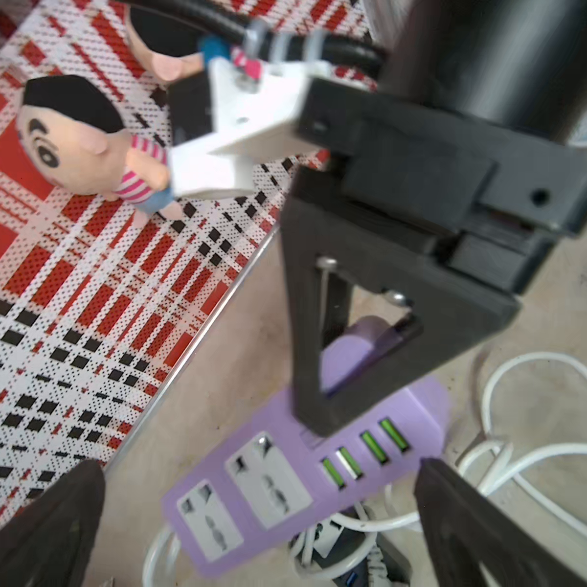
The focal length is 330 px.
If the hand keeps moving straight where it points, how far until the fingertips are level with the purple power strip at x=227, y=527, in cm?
3.3 cm
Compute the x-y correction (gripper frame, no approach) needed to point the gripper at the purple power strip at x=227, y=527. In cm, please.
left: 1.4 cm and down: 8.2 cm
